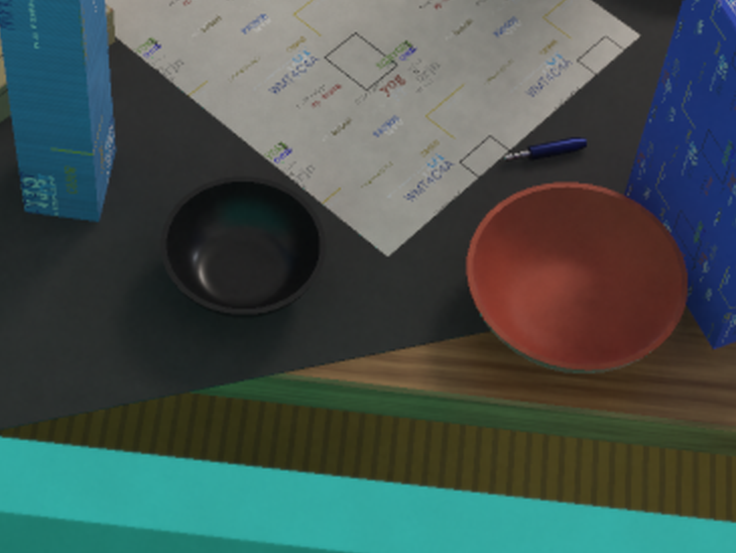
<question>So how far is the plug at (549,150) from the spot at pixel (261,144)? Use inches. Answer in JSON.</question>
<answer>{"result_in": 6.0}</answer>
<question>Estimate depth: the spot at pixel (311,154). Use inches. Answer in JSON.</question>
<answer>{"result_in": 41.3}</answer>
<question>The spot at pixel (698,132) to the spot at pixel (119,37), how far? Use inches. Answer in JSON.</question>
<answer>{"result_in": 13.1}</answer>
